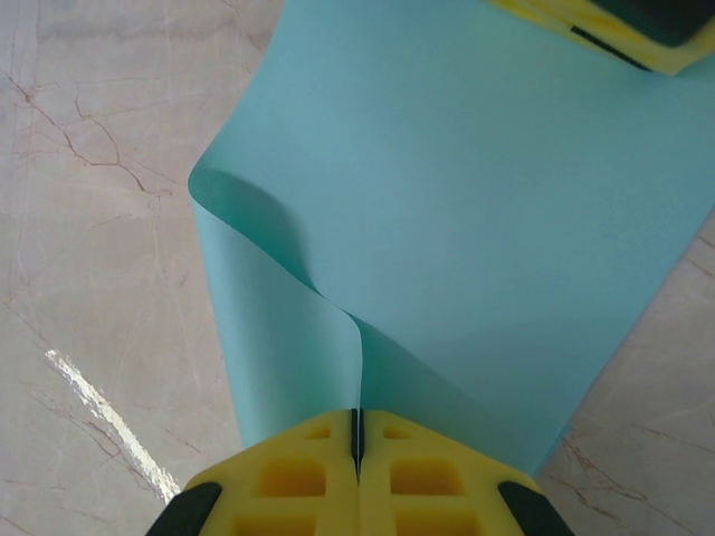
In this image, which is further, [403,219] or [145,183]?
[145,183]

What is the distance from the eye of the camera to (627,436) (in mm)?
80

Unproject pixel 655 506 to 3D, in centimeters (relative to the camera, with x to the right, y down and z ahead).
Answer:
(5.4, 4.3, 7.8)

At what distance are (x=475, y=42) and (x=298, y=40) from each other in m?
0.040

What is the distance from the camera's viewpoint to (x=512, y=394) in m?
0.085

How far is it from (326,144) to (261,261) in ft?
0.100

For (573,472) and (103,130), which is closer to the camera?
(573,472)

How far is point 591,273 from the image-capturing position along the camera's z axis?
0.081 meters

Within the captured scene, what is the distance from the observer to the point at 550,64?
84 millimetres

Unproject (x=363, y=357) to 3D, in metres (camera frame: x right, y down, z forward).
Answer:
(0.002, 0.019, 0.094)

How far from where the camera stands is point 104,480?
0.388ft

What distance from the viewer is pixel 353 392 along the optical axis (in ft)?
0.312

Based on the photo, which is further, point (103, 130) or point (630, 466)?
point (103, 130)

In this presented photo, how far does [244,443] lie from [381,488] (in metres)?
0.054

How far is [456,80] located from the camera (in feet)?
0.293

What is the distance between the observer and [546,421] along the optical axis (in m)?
0.083

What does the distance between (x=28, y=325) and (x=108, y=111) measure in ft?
0.219
